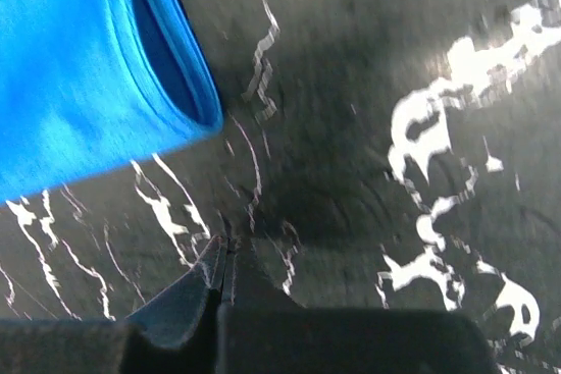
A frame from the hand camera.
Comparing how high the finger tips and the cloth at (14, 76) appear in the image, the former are lower.
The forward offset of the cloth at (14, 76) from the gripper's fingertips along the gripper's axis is 3.5 cm.
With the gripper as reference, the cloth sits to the left.
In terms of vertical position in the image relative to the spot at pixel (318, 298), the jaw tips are further up.
